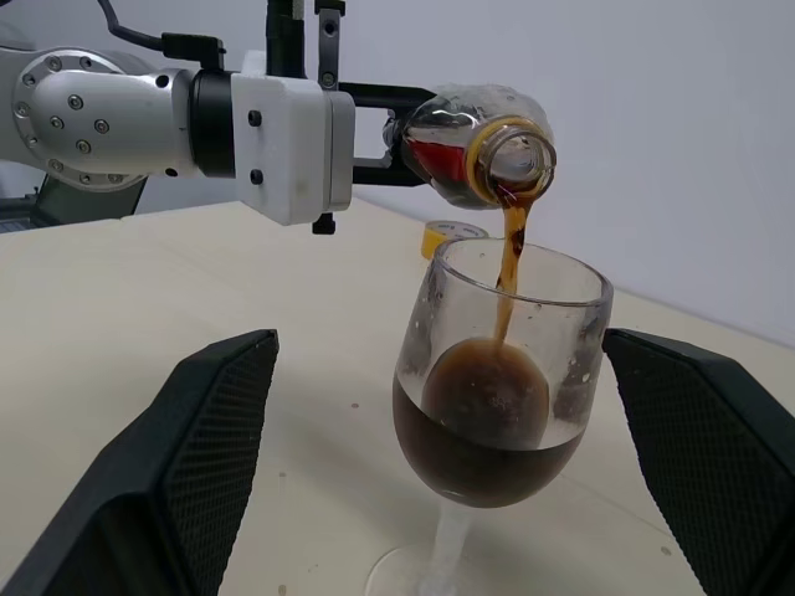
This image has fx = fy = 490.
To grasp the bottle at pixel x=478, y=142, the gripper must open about 47 mm.
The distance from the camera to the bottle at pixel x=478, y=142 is 164 mm.
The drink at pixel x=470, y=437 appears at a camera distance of 155 mm.
